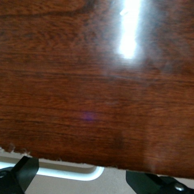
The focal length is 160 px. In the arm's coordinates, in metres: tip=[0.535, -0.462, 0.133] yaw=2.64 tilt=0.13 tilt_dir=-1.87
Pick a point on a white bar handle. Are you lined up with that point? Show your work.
White bar handle: at (64, 173)
Going straight down, the gripper lands at: (84, 158)
Offset right in the image ~ -0.019 m
Offset up in the image ~ -0.011 m
Image right, in the arm's axes = (cos(yaw), sin(yaw)) = (cos(2.64), sin(2.64)) = (-0.877, 0.481)
Image up, in the arm's axes = (-sin(yaw), cos(yaw)) = (-0.481, -0.877)
Move = offset right * image right + offset up * image up = -0.019 * (-0.877, 0.481) + (-0.011) * (-0.481, -0.877) = (0.022, 0.001) m
New position = tip + move = (0.535, -0.462) + (0.022, 0.001) = (0.557, -0.461) m
Distance to move = sqrt(0.022**2 + 0.001**2) = 0.022 m
Lined up (within 0.02 m)? 0.022 >= 0.02, so no
